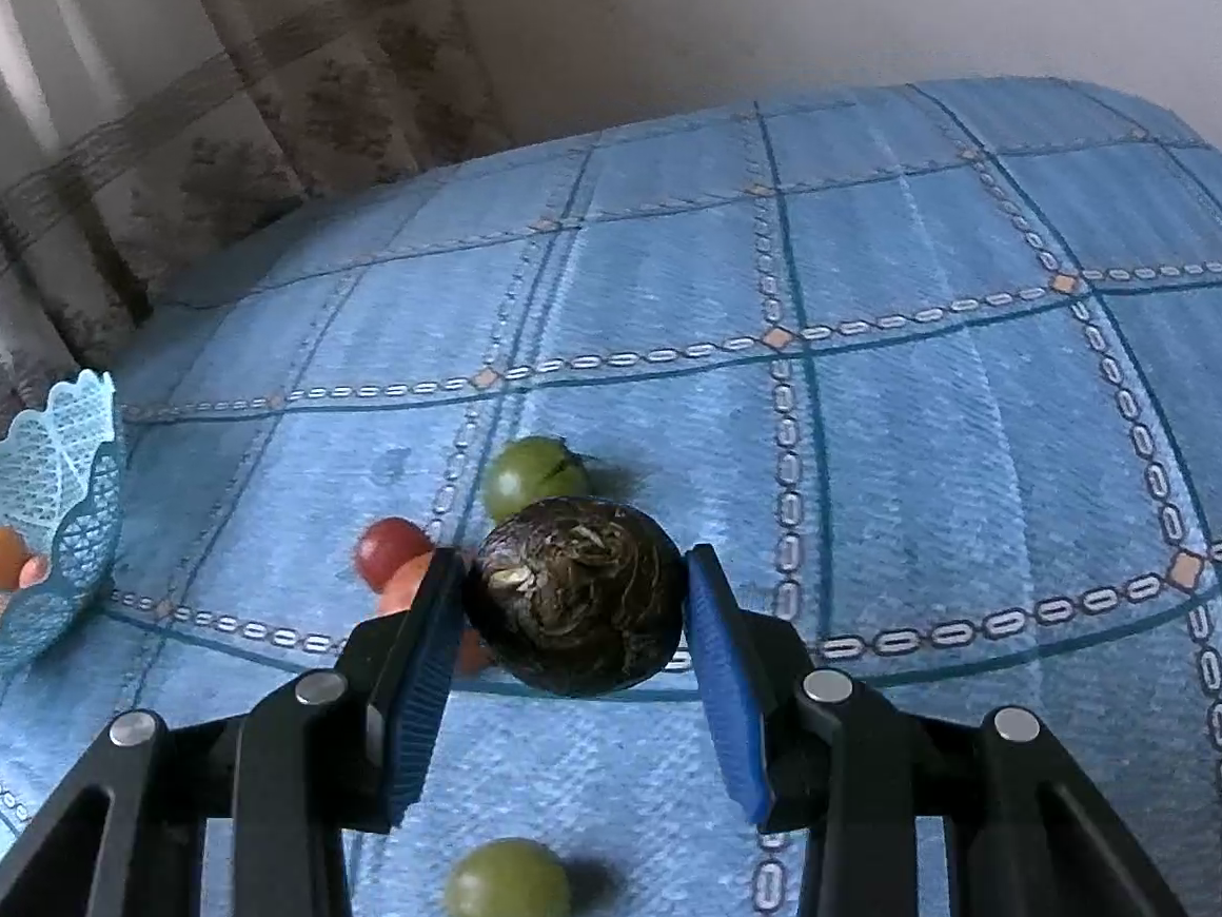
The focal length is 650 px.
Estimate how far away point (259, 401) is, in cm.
33.0
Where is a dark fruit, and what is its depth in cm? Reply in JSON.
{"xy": [576, 589], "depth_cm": 10.6}
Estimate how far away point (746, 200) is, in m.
0.33
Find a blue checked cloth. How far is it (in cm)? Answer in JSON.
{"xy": [998, 390], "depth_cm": 18.9}
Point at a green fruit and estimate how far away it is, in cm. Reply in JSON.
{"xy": [506, 894], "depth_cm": 11.3}
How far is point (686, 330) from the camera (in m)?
0.27
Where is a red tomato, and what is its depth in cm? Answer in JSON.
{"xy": [389, 542], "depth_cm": 20.4}
